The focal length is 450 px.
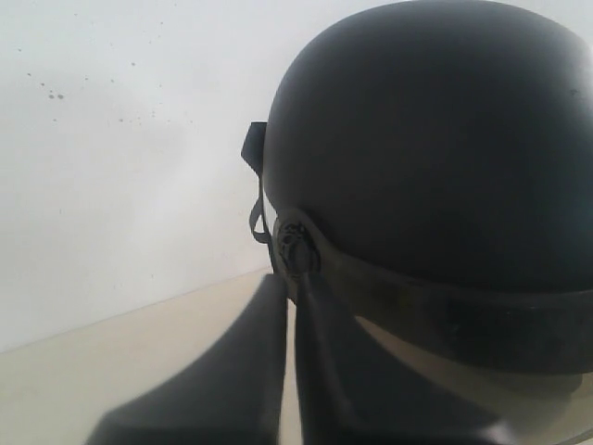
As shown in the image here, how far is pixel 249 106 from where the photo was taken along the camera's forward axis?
62.1 cm

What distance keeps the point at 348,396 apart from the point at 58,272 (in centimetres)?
61.5

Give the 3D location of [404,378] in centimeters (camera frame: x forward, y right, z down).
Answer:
(6.9, 1.6, 2.6)

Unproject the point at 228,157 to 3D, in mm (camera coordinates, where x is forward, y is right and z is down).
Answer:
(635, -92, -62)

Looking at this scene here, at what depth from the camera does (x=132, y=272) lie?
24.94 inches

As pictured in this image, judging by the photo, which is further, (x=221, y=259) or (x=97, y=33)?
(x=221, y=259)

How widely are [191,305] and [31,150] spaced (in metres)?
0.306

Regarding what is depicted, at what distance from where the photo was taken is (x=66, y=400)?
0.539 m

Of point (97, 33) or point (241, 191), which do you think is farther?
point (241, 191)

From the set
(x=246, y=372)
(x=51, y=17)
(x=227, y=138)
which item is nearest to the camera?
(x=246, y=372)

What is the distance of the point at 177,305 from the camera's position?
27.43 inches

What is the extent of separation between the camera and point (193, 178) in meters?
0.624

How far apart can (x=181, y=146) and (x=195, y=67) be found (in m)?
0.103

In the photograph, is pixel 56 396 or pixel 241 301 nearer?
pixel 56 396

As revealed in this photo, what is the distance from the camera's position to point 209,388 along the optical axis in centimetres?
6.3

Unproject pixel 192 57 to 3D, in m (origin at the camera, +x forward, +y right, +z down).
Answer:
(0.570, -0.127, -0.180)

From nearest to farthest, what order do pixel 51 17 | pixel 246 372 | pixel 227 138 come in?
pixel 246 372 → pixel 51 17 → pixel 227 138

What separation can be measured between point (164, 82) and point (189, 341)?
340mm

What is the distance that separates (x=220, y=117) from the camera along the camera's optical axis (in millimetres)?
609

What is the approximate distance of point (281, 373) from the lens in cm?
6.9

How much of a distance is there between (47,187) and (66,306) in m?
0.165

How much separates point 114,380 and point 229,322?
0.530 feet

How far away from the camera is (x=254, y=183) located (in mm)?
666
